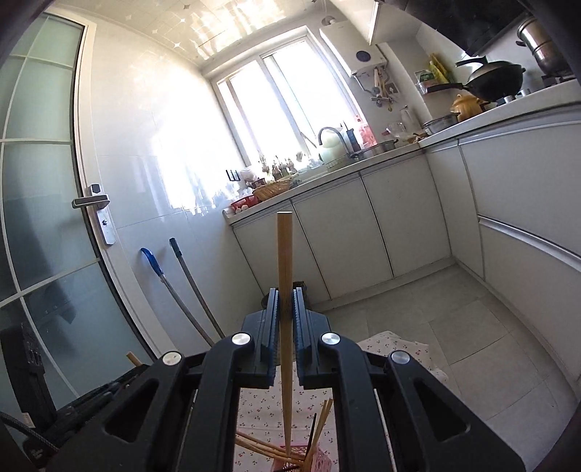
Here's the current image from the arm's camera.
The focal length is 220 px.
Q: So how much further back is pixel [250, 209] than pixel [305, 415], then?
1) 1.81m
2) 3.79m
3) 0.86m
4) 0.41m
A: 3
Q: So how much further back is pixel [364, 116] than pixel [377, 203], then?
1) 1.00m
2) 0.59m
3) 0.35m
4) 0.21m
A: 3
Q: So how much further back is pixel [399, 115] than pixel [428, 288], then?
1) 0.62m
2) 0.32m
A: 2
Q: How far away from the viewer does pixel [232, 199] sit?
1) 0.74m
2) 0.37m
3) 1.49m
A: 3
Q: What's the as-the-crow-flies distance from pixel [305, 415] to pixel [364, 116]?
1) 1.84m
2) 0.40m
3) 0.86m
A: 1
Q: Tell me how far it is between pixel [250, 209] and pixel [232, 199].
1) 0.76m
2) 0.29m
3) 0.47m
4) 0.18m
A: 2
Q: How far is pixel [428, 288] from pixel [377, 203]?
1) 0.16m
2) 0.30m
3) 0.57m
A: 3
